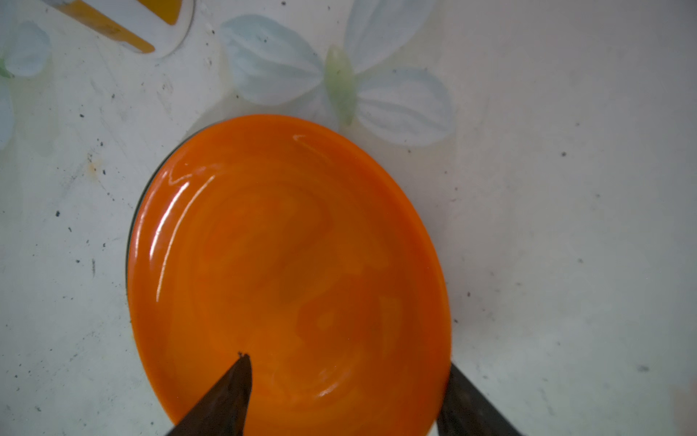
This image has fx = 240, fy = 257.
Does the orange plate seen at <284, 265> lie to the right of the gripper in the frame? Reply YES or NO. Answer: NO
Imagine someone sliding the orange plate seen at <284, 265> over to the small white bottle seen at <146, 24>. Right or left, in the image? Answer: left
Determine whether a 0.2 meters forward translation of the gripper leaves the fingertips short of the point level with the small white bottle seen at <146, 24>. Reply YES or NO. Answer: NO
